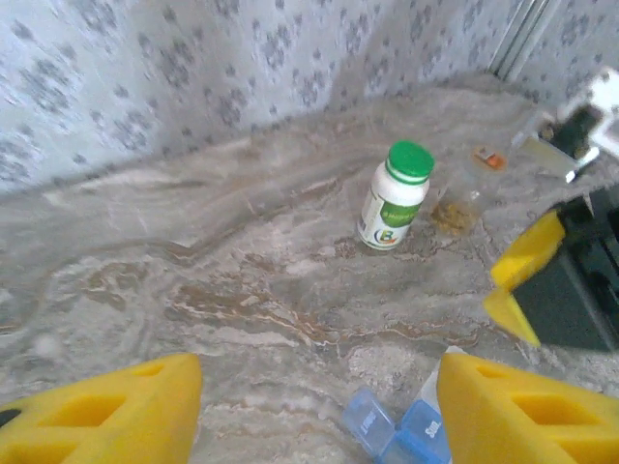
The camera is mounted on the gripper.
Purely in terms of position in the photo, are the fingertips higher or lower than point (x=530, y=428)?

Higher

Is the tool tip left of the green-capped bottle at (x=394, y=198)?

Yes

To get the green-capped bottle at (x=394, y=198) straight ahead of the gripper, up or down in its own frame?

Down

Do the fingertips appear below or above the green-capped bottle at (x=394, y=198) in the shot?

Below

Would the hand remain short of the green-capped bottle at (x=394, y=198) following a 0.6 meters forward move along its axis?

No

